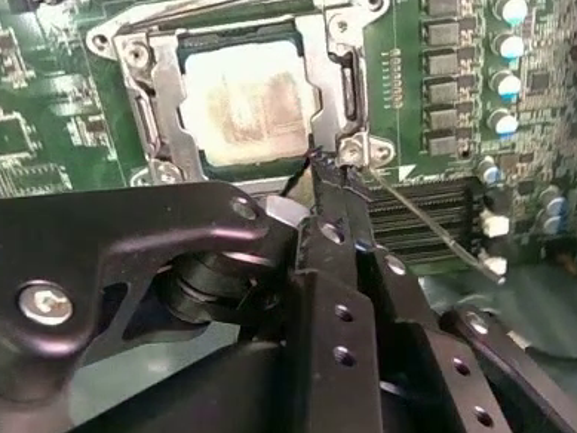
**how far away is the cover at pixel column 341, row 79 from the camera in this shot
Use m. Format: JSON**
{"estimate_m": 0.205}

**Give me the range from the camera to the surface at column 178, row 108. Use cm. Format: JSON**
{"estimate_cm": 20.8}

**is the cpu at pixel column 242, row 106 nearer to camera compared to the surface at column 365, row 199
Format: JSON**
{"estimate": false}

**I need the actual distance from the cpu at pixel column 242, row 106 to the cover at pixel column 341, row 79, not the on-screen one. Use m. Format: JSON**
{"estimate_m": 0.036}

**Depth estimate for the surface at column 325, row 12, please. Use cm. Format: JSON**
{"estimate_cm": 19.4}

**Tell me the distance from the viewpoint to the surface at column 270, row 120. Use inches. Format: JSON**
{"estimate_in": 8.3}

